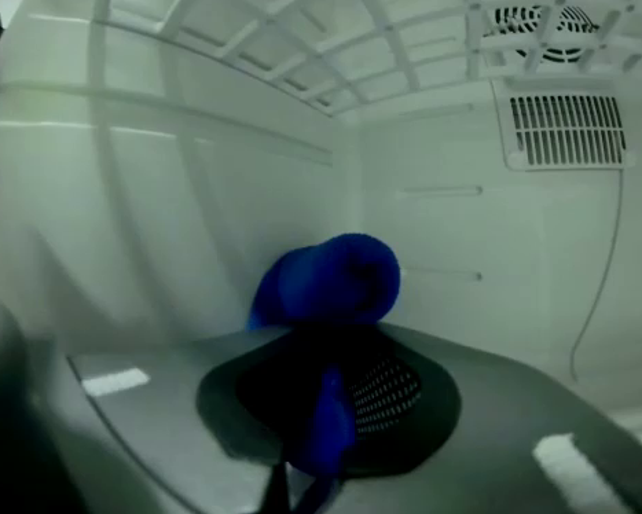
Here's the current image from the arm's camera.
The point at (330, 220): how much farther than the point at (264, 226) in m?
~0.047 meters
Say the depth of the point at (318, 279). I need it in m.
~0.098 meters
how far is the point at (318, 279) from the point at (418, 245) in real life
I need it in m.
~0.090 meters
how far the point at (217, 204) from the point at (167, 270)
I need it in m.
~0.034 meters
